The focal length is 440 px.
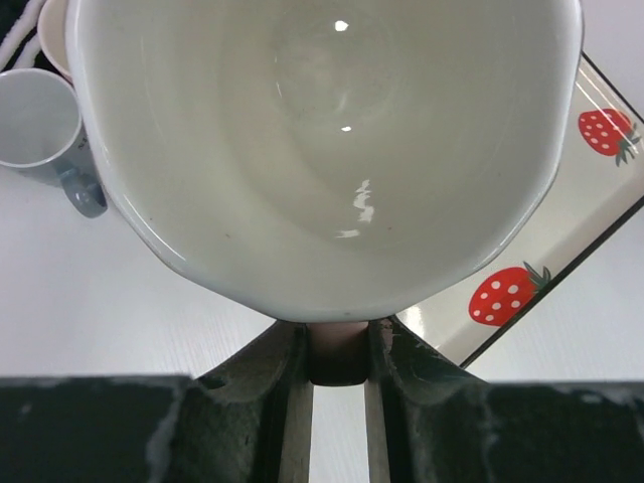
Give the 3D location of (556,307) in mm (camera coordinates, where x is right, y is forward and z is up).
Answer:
(208, 372, -58)

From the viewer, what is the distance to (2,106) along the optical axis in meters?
0.302

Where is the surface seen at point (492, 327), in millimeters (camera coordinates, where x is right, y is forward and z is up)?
(144, 357, -72)

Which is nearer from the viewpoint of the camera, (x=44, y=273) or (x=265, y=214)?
(x=265, y=214)

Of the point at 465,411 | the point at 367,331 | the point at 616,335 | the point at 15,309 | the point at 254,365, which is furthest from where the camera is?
the point at 616,335

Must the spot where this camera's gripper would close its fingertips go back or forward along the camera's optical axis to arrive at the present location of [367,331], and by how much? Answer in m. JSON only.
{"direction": "back", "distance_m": 0.044}

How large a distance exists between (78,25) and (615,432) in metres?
0.100

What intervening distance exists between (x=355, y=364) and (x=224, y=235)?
0.040m

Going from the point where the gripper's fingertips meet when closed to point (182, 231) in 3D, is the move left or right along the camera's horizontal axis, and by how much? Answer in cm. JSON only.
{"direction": "left", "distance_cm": 3.5}

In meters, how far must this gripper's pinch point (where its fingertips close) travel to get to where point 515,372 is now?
0.279

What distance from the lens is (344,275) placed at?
100 mm

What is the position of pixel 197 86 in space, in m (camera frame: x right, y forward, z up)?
(-0.030, 0.106, 0.037)

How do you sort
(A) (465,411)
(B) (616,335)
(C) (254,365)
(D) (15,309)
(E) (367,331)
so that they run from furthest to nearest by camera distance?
(B) (616,335) > (D) (15,309) > (E) (367,331) > (C) (254,365) > (A) (465,411)

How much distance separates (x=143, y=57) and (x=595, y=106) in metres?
0.453

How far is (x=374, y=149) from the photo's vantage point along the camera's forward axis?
12.2cm

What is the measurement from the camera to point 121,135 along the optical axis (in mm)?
88

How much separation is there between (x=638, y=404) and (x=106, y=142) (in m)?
0.091

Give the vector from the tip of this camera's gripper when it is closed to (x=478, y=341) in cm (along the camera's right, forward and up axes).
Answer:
(12.5, 20.6, -6.4)

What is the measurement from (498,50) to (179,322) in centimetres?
31.7

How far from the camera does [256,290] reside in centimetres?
9.1

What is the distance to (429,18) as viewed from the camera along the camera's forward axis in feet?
0.359

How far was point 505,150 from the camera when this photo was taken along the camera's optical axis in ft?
0.317

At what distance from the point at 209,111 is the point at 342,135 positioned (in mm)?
37

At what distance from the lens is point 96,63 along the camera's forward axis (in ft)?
0.279

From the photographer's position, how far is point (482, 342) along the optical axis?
35.4cm

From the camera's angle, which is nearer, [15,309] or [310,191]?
[310,191]

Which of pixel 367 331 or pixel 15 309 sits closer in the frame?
pixel 367 331
